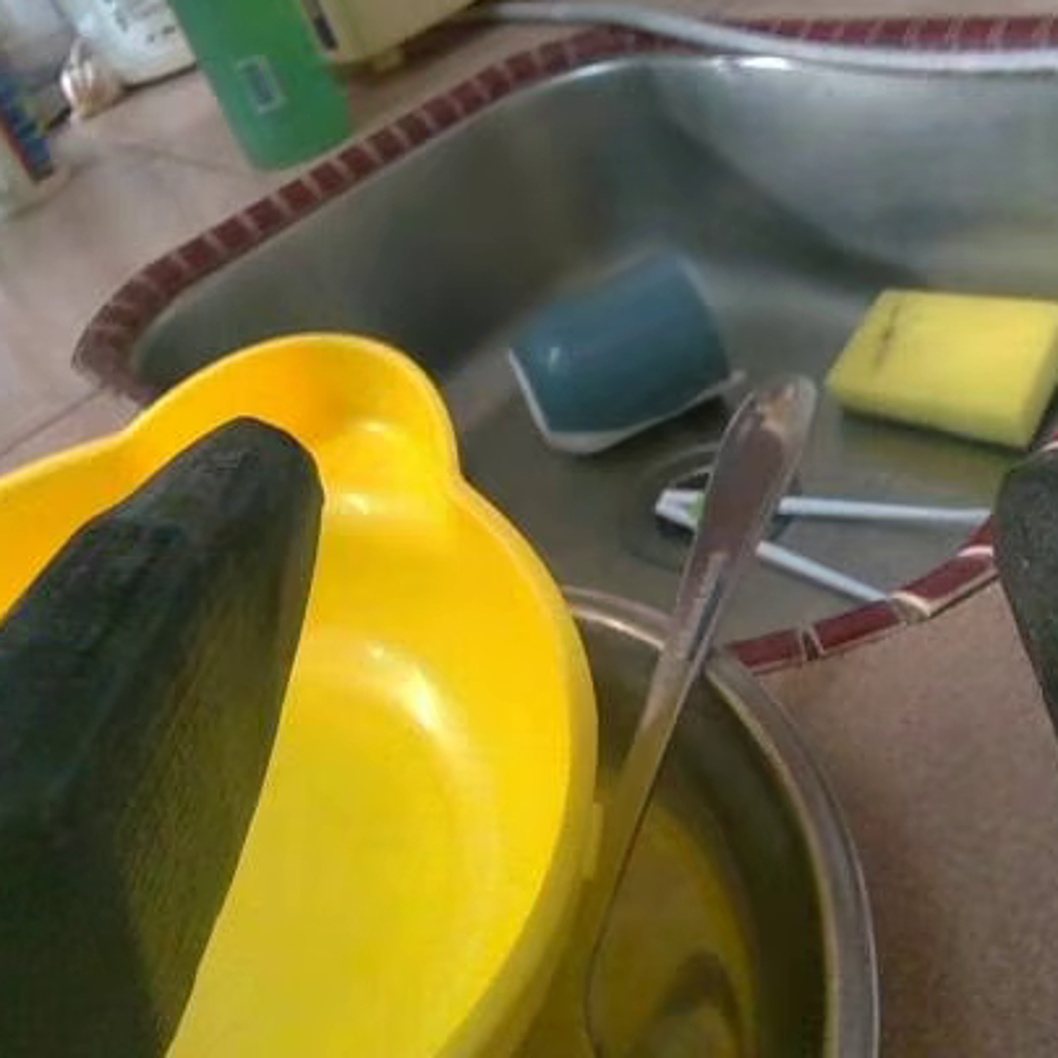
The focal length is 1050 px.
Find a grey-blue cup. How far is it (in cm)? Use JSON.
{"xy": [620, 353], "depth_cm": 49.9}
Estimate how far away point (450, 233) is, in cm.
57.6
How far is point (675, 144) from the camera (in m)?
0.569
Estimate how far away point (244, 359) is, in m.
0.173
